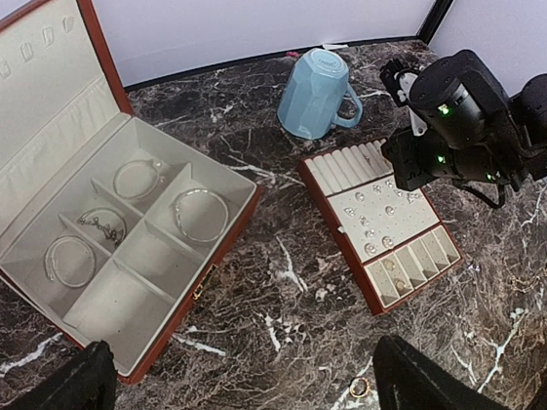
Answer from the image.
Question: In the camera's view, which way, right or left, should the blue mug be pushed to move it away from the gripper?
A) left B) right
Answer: B

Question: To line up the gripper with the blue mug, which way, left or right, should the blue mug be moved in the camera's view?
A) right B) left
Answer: B

